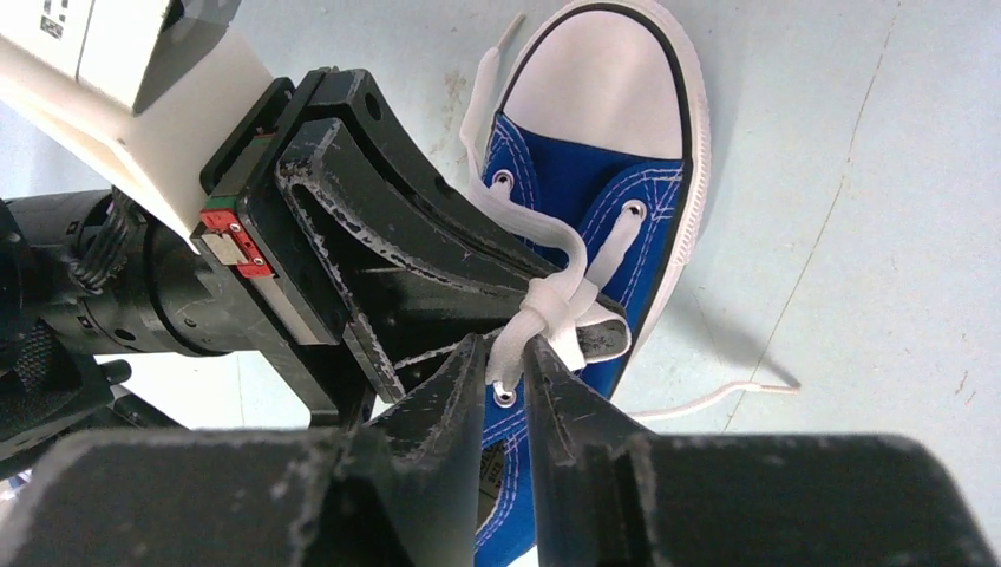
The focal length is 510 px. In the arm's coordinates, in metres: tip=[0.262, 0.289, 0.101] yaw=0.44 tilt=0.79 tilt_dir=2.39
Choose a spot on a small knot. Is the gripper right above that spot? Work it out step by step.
Small knot: at (543, 300)
Spot straight below the gripper: (575, 292)
Offset right in the picture ≈ 0.009 m (as if seen from straight overhead; perspective puts the point's pixel left of the landing spot)
Offset up in the picture ≈ 0.012 m
Picture right, in the arm's axes = (cos(yaw), sin(yaw)) = (cos(0.44), sin(0.44)) = (0.905, 0.426)
Picture up, in the arm's axes = (-sin(yaw), cos(yaw)) = (-0.426, 0.905)
Move = offset right * picture right + offset up * picture up = 0.009 * (0.905, 0.426) + 0.012 * (-0.426, 0.905) = (0.003, 0.015) m
Target = tip + move = (0.262, 0.289) + (0.003, 0.015) = (0.265, 0.304) m
Length of the move = sqrt(0.003^2 + 0.015^2) = 0.015 m
Lined up (within 0.02 m)? 0.015 < 0.02, so yes
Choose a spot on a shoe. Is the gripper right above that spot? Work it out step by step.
Shoe: at (595, 162)
Spot straight below the gripper: (575, 292)
Offset right in the picture ≈ 0.016 m
Offset up in the picture ≈ 0.055 m
Picture right, in the arm's axes = (cos(yaw), sin(yaw)) = (cos(0.44), sin(0.44)) = (0.905, 0.426)
Picture up, in the arm's axes = (-sin(yaw), cos(yaw)) = (-0.426, 0.905)
Move = offset right * picture right + offset up * picture up = 0.016 * (0.905, 0.426) + 0.055 * (-0.426, 0.905) = (-0.009, 0.057) m
Target = tip + move = (0.262, 0.289) + (-0.009, 0.057) = (0.253, 0.346) m
Length of the move = sqrt((-0.009)^2 + 0.057^2) = 0.058 m
Lined up (within 0.02 m)? 0.058 >= 0.02, so no
